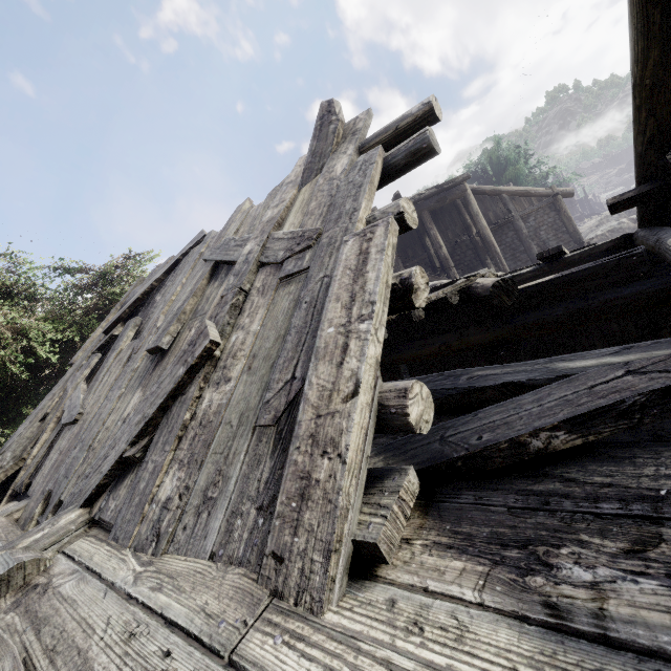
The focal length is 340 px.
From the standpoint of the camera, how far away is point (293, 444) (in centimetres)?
159

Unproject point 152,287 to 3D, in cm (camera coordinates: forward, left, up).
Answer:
(598, 326, 85)

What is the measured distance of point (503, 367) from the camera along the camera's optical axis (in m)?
2.25

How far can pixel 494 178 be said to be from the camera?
124 feet

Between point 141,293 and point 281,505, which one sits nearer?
point 281,505

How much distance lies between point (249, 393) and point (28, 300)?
13.9 m

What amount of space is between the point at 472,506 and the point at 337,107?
164 inches

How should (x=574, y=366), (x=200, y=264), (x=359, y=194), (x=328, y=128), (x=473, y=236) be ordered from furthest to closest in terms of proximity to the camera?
(x=473, y=236) > (x=200, y=264) > (x=328, y=128) > (x=359, y=194) > (x=574, y=366)

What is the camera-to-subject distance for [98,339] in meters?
6.95

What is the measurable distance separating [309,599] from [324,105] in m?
4.55

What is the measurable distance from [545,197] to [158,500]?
72.9 ft

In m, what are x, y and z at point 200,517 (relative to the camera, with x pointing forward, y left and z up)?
(1.81, 0.73, -0.98)

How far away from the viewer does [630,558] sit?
3.03ft

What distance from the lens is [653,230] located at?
5.34m

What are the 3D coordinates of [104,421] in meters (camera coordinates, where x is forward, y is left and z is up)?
(3.73, 2.57, -0.96)

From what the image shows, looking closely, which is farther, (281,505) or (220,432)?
(220,432)

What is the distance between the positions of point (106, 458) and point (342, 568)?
8.49 ft

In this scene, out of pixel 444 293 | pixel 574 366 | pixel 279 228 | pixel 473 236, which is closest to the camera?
pixel 574 366

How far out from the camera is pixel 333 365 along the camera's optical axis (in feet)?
5.52

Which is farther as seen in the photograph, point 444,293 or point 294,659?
point 444,293

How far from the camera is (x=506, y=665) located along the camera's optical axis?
80 cm

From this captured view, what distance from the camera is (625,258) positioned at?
4547 millimetres

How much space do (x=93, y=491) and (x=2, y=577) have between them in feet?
2.29
